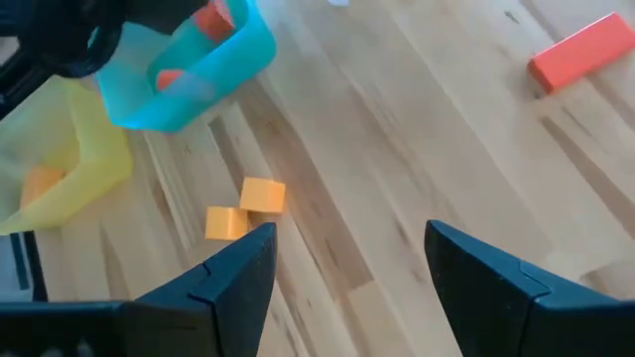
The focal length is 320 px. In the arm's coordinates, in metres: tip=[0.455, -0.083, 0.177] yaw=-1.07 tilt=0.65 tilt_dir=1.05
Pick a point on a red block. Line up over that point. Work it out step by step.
Red block: pixel (602, 41)
Where the gripper would land: (414, 237)
Error right in the picture ≈ 0.142 m
Error up in the picture ≈ 0.140 m
Picture right, in the arm's axes = (cos(yaw), sin(yaw)) = (cos(-1.07), sin(-1.07)) = (0.480, -0.877)
Picture up, in the arm's axes = (-sin(yaw), cos(yaw)) = (0.877, 0.480)
Move = error right × picture right + error up × picture up = 0.142 × (0.480, -0.877) + 0.140 × (0.877, 0.480) = (0.191, -0.057) m
Target = tip + move = (0.455, -0.083) + (0.191, -0.057) = (0.646, -0.140) m
Length of the move = √(0.191² + (-0.057)²) = 0.199 m
Lined up before moving (within 0.02 m)? 0.199 ≥ 0.02, so no
